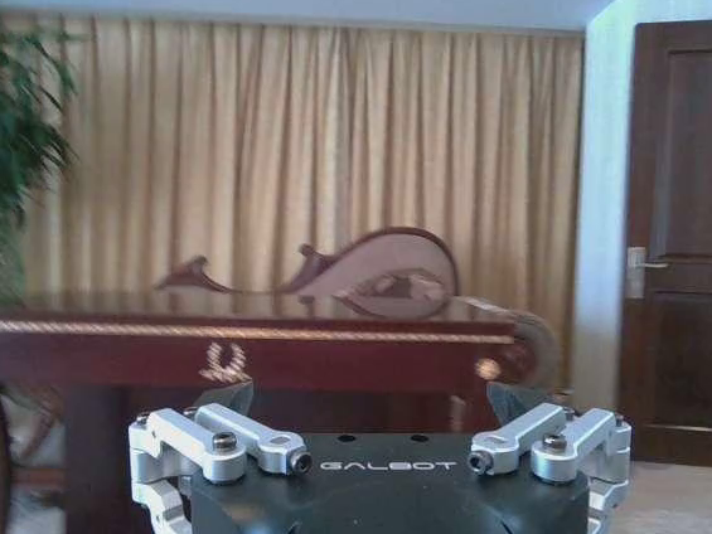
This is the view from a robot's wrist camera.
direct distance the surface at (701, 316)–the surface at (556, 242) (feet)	3.7
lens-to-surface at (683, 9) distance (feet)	7.9
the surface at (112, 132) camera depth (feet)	10.0
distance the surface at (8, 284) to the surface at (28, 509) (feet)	4.0
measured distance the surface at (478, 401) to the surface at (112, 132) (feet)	9.5
